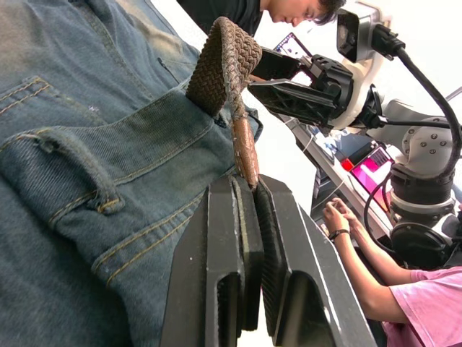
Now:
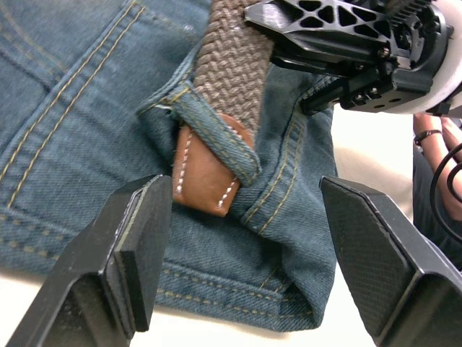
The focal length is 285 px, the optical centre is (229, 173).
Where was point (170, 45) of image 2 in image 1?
[66, 121]
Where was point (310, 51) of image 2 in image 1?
moved
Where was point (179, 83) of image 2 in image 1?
moved
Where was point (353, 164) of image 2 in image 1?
hidden
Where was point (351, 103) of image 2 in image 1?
moved
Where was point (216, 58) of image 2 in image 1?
moved
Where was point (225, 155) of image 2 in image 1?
moved
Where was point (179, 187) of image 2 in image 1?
moved
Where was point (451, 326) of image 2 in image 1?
on the gripper
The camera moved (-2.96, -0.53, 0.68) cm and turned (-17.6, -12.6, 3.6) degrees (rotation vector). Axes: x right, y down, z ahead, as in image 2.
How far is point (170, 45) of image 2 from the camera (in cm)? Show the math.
Match in image 1: (66, 121)
Lens distortion: small
Corrected for the turn = (66, 121) rotated by (17.6, 12.6, -3.6) degrees = (124, 41)
Parallax in x = 124 - 170 = -46 px
Pixels from centre = 124 - 229 = -105 px
Depth = (focal length * move right - pixels from centre * move ahead) / parallax = (285 * (-2.96) - (-105) * 0.68) / (-46) = (-843.6 - (-71.4)) / (-46) = -772.2 / (-46) = 16.8 cm
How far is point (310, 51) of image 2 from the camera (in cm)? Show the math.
Match in image 1: it moved, so can't triangulate
Depth: about 13.2 cm
